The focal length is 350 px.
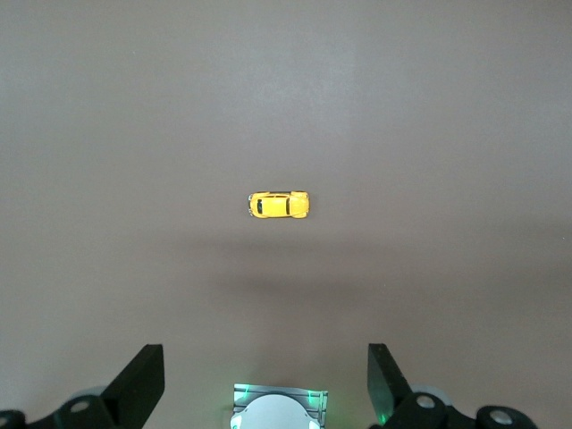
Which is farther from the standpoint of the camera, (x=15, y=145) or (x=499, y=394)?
(x=499, y=394)

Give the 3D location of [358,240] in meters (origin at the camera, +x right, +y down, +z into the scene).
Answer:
(0.131, 0.042, 0.650)

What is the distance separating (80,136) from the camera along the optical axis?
0.624 metres

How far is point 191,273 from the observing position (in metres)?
0.672

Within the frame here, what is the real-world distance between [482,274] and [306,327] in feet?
1.161

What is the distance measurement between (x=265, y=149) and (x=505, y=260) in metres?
0.495

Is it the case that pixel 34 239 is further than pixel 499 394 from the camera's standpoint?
No

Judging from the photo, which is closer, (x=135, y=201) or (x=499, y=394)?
(x=135, y=201)

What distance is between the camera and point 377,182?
62.7 cm

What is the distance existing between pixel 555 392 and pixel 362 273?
478 mm

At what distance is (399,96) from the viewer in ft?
1.955

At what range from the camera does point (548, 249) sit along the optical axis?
0.644 meters

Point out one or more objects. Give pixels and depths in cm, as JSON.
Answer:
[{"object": "car", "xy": [278, 204], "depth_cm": 60.8}]

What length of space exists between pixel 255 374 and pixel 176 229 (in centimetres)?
33.9

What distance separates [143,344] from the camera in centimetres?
70.6

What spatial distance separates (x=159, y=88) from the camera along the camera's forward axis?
60.3 centimetres

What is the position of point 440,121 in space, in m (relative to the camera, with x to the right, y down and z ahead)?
(0.265, -0.170, 0.602)

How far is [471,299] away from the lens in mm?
668
